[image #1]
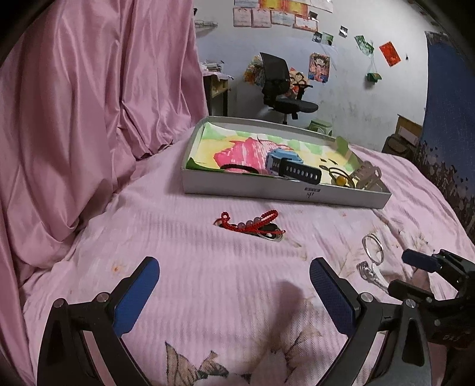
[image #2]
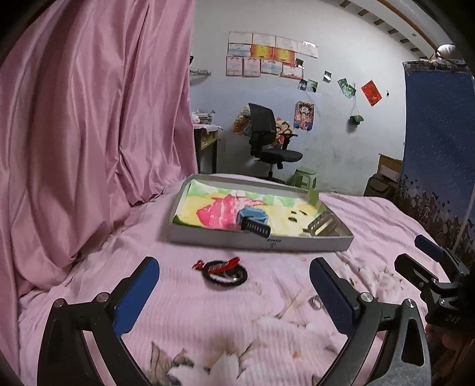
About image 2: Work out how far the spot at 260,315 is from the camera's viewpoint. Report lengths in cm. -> Depth: 15.9 cm.
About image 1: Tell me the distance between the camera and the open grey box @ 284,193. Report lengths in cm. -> Roughly 22.5 cm.
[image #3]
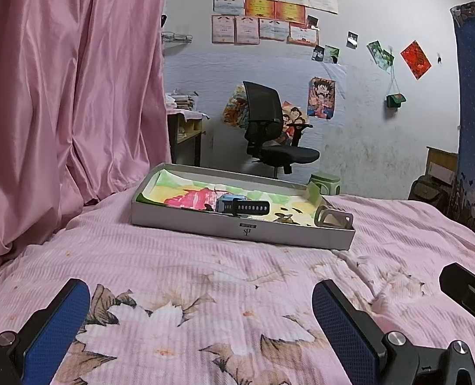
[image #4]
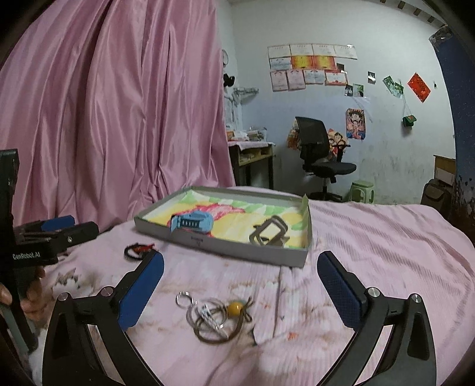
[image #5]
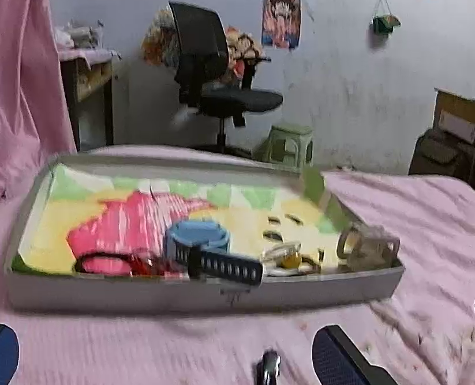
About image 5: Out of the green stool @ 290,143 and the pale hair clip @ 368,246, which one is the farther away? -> The farther one is the green stool.
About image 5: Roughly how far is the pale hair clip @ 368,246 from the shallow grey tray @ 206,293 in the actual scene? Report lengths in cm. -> Looks like 16.9 cm.
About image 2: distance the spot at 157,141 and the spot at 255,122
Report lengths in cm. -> My estimate is 114.0 cm.
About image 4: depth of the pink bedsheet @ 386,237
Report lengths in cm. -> Somewhere near 29.1 cm.
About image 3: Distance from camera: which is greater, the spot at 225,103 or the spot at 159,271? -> Looks like the spot at 225,103.
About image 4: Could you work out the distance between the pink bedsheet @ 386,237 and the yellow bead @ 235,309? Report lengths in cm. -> My estimate is 34.2 cm.
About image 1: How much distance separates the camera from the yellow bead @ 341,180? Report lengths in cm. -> The depth is 25.7 cm.
